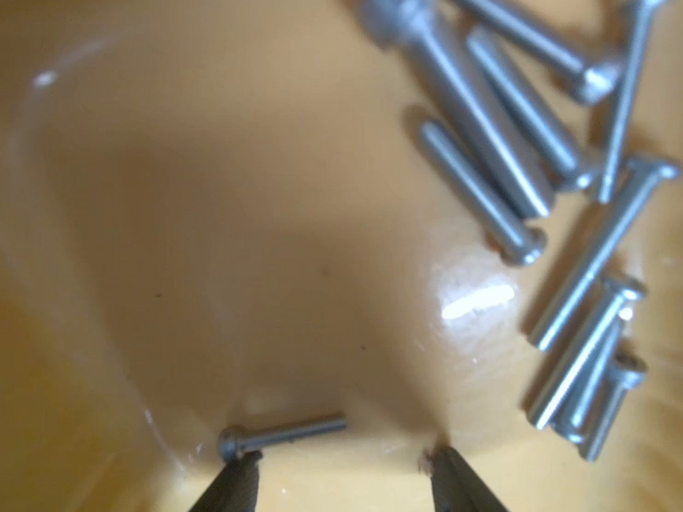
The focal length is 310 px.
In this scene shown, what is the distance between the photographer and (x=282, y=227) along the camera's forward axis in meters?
0.066

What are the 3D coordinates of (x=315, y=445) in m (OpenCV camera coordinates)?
(-0.008, 0.051, 0.086)

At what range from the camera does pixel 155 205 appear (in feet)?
0.210

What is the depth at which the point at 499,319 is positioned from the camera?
2.90 inches

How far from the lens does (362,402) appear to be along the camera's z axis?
81mm

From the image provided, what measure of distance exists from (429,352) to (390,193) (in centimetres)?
3.9

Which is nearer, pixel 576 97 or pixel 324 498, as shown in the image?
pixel 576 97

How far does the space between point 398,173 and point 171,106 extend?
43 millimetres

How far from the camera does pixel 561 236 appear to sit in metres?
0.067

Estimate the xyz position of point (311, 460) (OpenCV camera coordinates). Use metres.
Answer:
(-0.009, 0.057, 0.088)

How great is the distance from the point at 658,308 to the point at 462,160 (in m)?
0.062

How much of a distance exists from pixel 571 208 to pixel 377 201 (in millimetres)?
41

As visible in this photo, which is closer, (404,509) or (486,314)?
(486,314)

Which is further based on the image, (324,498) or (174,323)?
(324,498)

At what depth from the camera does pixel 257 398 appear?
0.264 ft

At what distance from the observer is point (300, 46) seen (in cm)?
5.6

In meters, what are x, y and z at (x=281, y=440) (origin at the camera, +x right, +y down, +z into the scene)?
(-0.017, 0.048, 0.084)

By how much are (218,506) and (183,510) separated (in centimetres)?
4.2

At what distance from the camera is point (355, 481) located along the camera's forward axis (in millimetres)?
92

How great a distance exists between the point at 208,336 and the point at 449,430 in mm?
70

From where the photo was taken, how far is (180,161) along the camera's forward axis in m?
0.061
